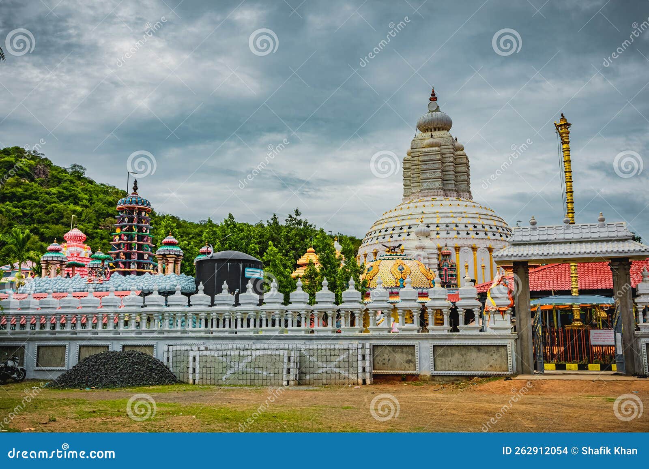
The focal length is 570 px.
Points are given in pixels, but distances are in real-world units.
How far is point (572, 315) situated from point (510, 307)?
15393 millimetres

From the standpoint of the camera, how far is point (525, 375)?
13.9m

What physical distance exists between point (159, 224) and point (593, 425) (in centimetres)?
5842

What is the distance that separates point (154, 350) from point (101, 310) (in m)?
2.54

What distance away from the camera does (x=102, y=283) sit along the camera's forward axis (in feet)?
93.2

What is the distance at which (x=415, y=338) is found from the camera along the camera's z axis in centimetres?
1493

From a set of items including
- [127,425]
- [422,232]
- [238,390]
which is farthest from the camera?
[422,232]

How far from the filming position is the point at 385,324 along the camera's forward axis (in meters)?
15.5

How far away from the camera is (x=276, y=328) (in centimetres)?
1641

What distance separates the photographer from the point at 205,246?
3656 cm

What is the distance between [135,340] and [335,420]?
32.9 feet

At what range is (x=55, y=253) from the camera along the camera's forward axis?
135ft

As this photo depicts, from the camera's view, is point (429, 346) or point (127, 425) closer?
point (127, 425)

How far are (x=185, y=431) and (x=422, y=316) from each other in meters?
25.6

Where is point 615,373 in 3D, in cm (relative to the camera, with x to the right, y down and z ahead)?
(725, 347, 1407)

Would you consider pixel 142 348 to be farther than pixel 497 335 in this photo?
Yes

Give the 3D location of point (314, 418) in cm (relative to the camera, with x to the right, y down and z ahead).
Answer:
(-17, 315, 970)

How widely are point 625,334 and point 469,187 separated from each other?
2049 inches

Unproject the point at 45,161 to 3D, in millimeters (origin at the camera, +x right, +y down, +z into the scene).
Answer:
(-38416, -10043, 77750)

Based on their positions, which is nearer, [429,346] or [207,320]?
[429,346]

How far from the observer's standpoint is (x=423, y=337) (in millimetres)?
14844

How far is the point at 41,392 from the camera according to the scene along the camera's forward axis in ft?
47.0

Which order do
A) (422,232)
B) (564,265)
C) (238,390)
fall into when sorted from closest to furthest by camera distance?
(238,390) → (564,265) → (422,232)
